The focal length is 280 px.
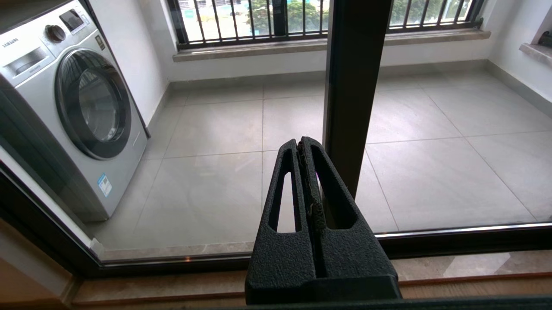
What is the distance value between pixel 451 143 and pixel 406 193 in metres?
0.54

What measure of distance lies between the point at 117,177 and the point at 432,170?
1.78 m

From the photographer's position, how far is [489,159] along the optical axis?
1.65m

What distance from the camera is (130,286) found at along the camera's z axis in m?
1.15

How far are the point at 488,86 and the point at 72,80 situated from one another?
2681 millimetres

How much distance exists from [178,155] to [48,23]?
3.079 ft

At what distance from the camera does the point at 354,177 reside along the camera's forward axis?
0.80m

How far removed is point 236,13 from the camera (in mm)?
2297

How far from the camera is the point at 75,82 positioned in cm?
117.4

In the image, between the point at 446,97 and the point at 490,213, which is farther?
the point at 446,97

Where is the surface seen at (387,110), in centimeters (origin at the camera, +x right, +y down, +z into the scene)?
(82.3, -34.8, 204.8)

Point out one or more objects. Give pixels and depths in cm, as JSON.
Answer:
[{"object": "dark stile", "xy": [353, 86], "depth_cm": 59.7}, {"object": "floor track", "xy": [453, 241], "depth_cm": 115.2}]

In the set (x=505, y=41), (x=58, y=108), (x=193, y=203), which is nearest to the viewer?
(x=58, y=108)

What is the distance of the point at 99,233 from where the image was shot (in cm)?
141.4

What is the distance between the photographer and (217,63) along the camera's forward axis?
2388 mm

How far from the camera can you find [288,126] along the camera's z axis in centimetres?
200.5

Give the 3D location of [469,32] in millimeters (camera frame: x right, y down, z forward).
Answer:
(1551, -1008, 2204)

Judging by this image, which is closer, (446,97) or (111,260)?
(111,260)
